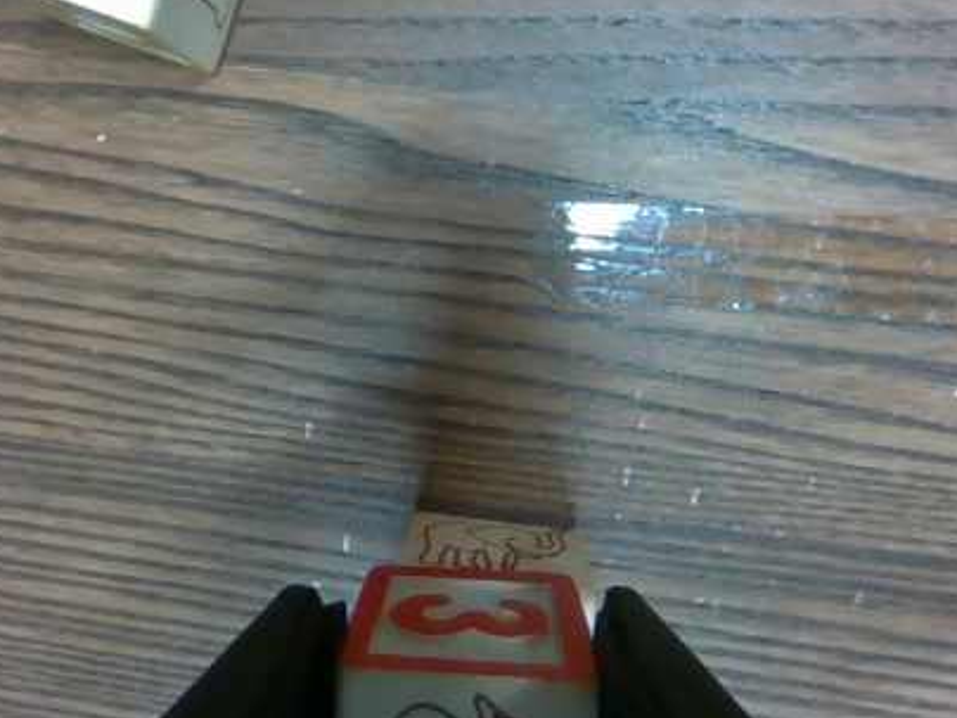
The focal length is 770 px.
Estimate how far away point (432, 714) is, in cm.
8.1
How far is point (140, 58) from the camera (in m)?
0.138
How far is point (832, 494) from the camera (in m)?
0.139
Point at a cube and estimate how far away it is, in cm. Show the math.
Pixel: (467, 664)
Opposite edges: (339, 676), (595, 676)
Apparent span = 595 - 339 = 256 px
True span: about 2.7 cm
Distance = focal length * true span / apparent span = 770 * 2.7 / 256 = 8.1 cm
